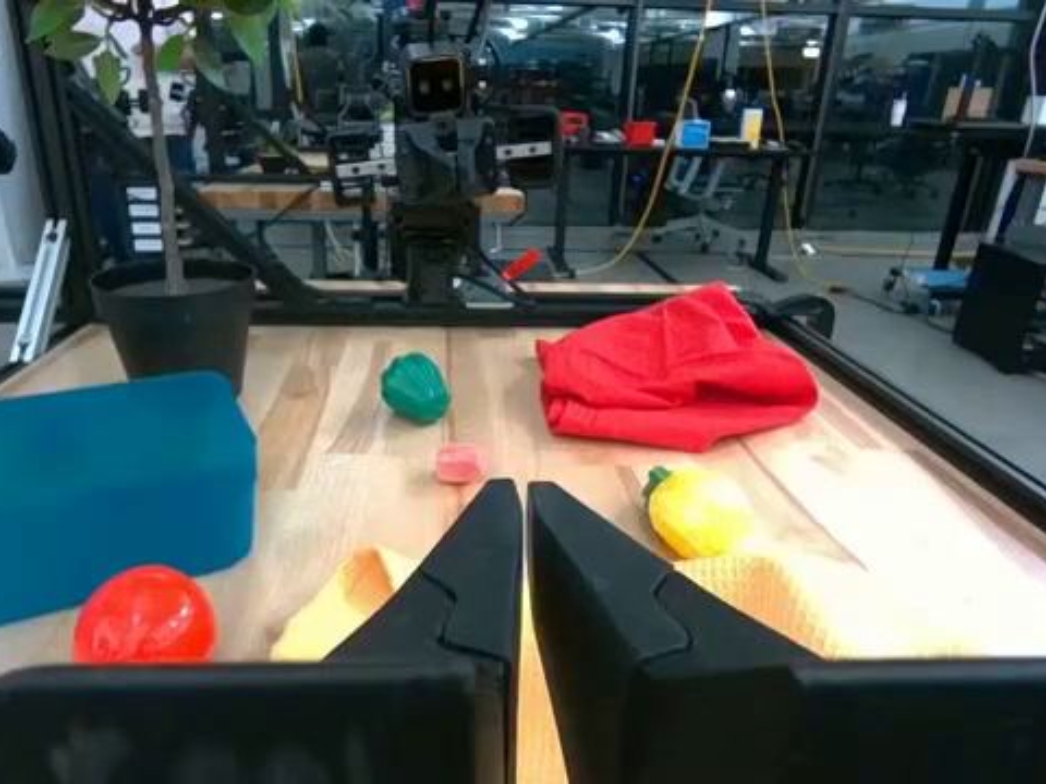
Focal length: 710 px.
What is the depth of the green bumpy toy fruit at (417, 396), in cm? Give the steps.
Physical size ~ 5.1 cm
Edges: (399, 360), (430, 423)
Size in the image = sqrt((430 - 399)**2 + (423 - 360)**2) = 70 px
Depth = focal length * physical size / size in the image = 710 * 5.1 / 70 = 51.7 cm
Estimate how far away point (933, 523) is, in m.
0.424
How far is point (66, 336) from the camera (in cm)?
69.1
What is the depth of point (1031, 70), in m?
3.228
